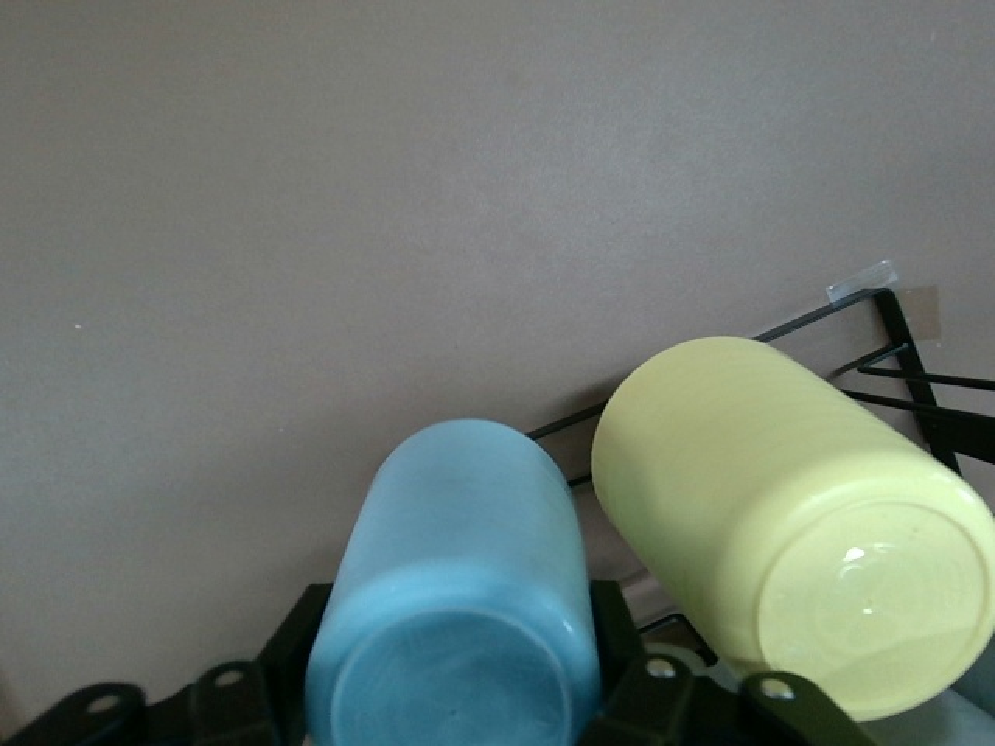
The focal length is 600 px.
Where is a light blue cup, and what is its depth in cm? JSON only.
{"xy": [454, 641], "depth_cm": 11.2}
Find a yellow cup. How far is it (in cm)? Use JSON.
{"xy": [827, 555], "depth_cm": 10.8}
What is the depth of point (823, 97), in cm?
25.5
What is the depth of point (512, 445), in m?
0.181
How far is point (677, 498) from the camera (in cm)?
13.5
